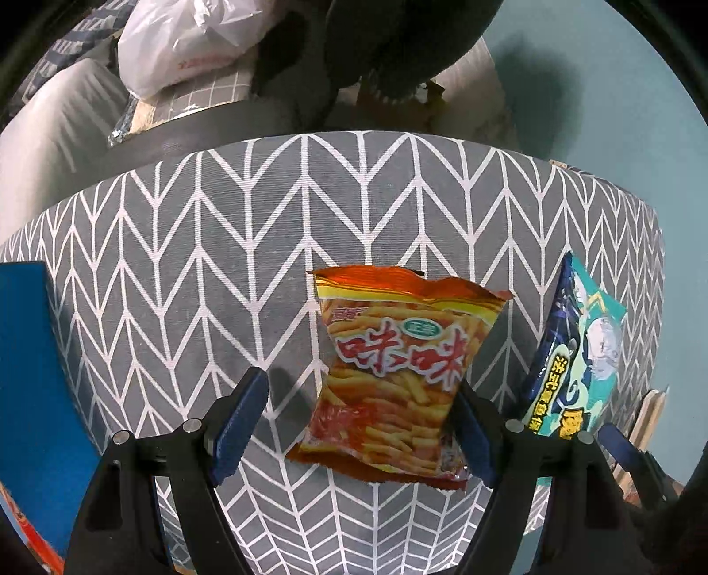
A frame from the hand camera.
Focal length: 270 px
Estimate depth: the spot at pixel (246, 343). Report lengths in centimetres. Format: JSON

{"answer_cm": 10.7}

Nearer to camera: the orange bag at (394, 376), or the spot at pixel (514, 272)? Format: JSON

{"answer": "orange bag at (394, 376)"}

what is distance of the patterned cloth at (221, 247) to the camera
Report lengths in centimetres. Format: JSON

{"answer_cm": 10.1}

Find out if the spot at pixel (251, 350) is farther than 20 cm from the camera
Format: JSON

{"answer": false}

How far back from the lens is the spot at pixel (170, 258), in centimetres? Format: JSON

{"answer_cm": 9.9}

